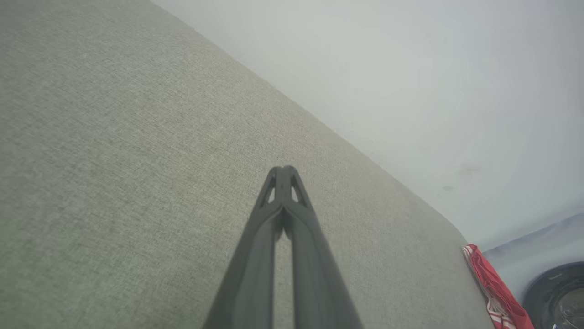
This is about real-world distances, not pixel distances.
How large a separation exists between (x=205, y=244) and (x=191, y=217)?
2.5 centimetres

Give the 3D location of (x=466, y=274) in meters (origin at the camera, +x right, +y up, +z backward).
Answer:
(0.360, -0.241, -0.440)

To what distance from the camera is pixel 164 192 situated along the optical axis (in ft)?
0.595

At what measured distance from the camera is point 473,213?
0.898 m

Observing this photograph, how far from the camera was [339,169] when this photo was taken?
0.377 m

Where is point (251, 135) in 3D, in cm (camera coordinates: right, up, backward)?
(-5.0, 2.8, -28.8)

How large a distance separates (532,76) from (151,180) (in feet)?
2.967

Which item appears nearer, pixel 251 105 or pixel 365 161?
pixel 251 105

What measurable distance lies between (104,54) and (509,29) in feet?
2.704

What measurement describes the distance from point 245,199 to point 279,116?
7.25 inches

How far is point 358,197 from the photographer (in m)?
0.356

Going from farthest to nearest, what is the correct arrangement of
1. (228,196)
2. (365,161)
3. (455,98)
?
(455,98) → (365,161) → (228,196)

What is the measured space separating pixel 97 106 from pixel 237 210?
0.152 m

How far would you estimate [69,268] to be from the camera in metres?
0.125

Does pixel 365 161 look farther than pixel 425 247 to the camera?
Yes

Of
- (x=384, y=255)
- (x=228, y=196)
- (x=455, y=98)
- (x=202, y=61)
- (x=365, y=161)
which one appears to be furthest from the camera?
(x=455, y=98)

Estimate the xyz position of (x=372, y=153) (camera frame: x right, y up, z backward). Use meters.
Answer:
(0.280, 0.014, -0.773)

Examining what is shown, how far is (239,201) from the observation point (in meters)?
0.218

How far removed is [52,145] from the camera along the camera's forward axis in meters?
0.151

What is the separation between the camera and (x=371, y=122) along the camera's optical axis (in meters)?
0.706

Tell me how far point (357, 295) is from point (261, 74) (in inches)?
23.15

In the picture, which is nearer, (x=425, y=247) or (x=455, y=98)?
(x=425, y=247)

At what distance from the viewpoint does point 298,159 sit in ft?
1.043
